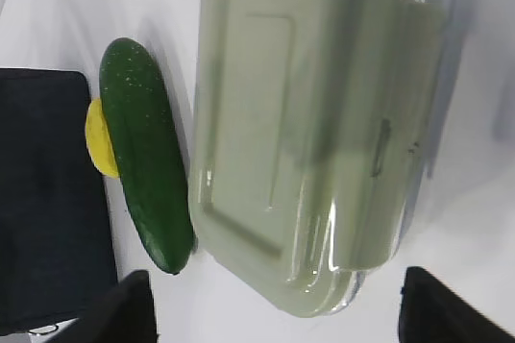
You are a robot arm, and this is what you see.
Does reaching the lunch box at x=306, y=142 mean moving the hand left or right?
Right.
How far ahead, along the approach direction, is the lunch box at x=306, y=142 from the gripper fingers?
5.0 centimetres.
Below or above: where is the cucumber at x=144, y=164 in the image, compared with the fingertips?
Above.
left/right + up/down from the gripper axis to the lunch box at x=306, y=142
Right by 1.2 centimetres, then up by 2.6 centimetres.
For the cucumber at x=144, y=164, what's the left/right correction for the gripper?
Left by 8.4 centimetres.
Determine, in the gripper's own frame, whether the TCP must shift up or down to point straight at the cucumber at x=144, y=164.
Down.
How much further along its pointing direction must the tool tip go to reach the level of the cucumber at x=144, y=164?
20.3 centimetres.
